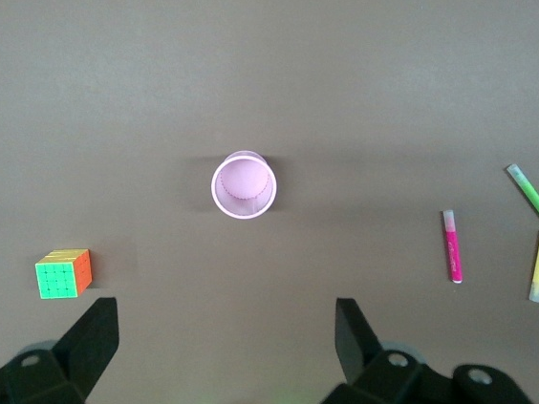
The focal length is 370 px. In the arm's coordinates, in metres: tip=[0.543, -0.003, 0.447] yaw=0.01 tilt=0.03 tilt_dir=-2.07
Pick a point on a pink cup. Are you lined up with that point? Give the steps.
Pink cup: at (244, 184)
Going straight down, the gripper lands at: (248, 189)
Offset right in the picture ≈ -0.006 m
Offset up in the picture ≈ 0.008 m
Picture right, in the arm's axes = (cos(yaw), sin(yaw)) = (cos(0.01), sin(0.01)) = (1.000, 0.010)
Picture up, in the arm's axes = (-sin(yaw), cos(yaw)) = (-0.010, 1.000)
Move = offset right × picture right + offset up × picture up = -0.006 × (1.000, 0.010) + 0.008 × (-0.010, 1.000) = (-0.006, 0.008) m
Target = tip + move = (0.543, -0.003) + (-0.006, 0.008) = (0.537, 0.005) m
Length of the move = √((-0.006)² + 0.008²) = 0.010 m
Lined up (within 0.02 m)? 0.010 < 0.02, so yes
